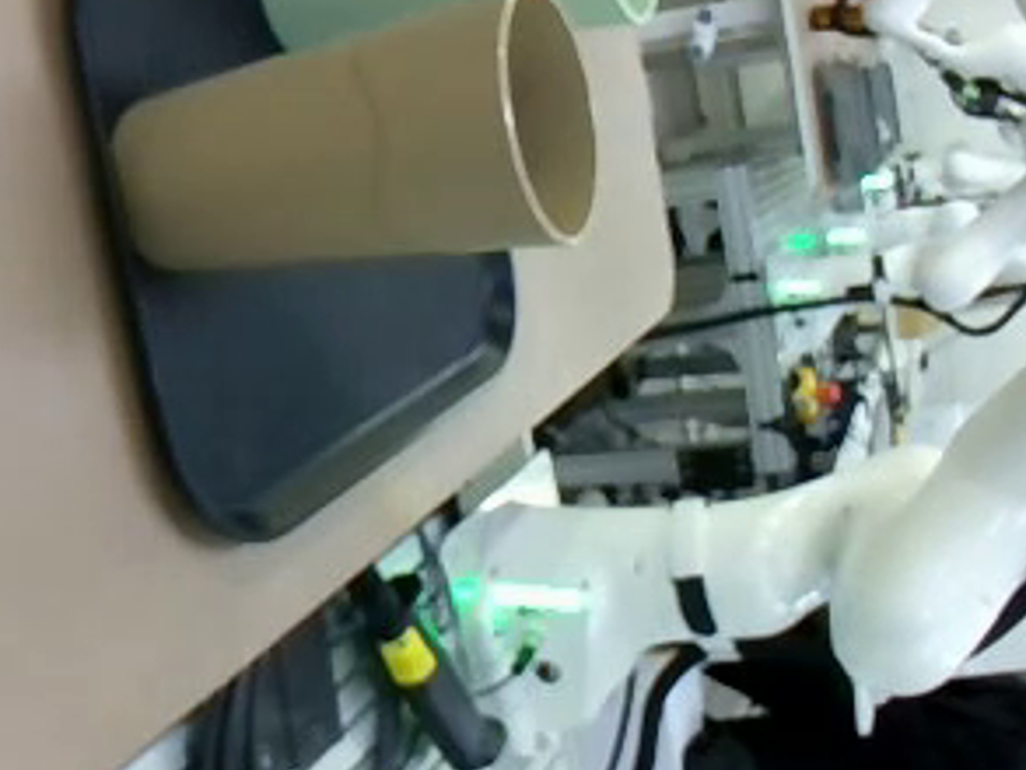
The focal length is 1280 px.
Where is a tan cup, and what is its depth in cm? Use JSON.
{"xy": [428, 138], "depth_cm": 37.5}
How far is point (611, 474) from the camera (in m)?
2.587
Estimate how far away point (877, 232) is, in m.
2.653
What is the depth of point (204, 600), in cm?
46.9
